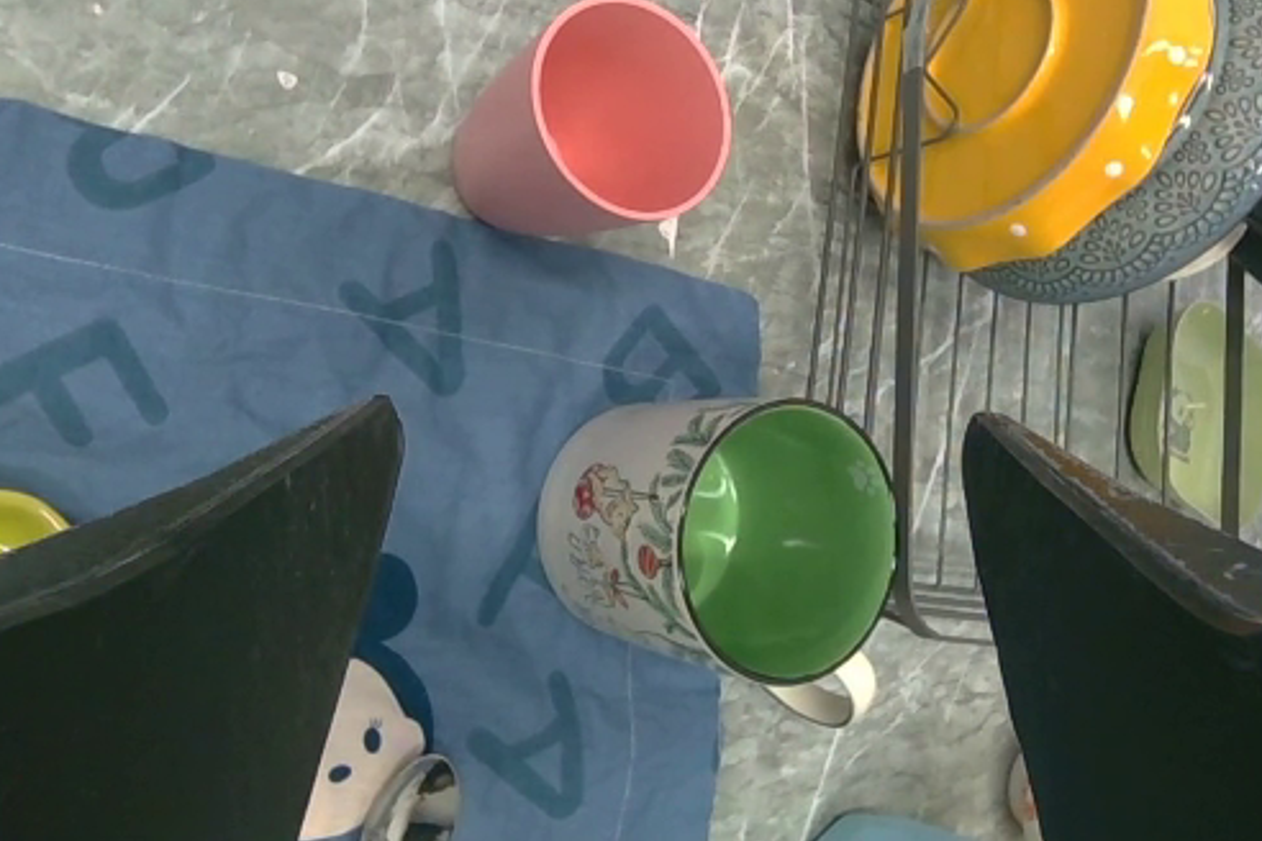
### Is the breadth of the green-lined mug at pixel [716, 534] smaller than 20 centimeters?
yes

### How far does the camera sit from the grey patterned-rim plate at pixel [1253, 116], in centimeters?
40.6 centimeters

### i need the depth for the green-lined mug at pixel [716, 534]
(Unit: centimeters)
44.8 centimeters

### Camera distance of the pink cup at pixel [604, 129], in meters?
0.408 meters

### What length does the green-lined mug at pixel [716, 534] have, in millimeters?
139 millimeters

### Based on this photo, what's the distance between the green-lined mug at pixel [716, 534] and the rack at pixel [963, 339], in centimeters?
21.8 centimeters

